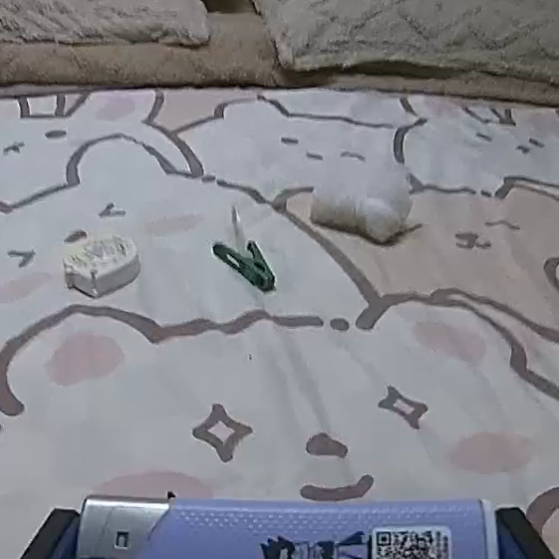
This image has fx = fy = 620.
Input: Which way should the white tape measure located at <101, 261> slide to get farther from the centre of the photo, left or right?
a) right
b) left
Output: b
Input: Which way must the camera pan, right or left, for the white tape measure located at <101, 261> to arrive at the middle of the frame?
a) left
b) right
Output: a
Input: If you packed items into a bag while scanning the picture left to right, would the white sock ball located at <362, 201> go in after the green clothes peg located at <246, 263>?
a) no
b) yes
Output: b
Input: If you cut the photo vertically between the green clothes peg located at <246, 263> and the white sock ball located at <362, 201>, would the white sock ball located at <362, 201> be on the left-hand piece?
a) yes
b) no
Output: b
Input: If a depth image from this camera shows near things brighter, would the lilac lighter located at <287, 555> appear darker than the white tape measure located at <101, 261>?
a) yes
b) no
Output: b
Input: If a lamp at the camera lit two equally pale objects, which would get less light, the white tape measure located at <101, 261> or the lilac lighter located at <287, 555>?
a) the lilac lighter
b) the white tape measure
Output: b
